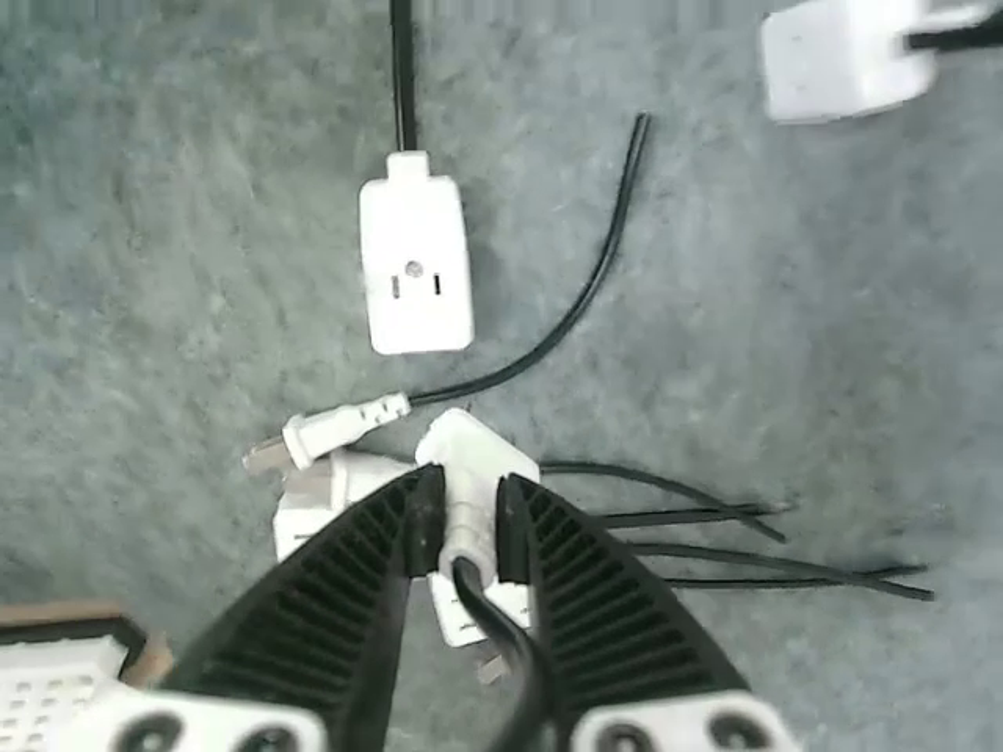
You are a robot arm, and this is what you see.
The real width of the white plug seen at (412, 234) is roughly 1.1 in.
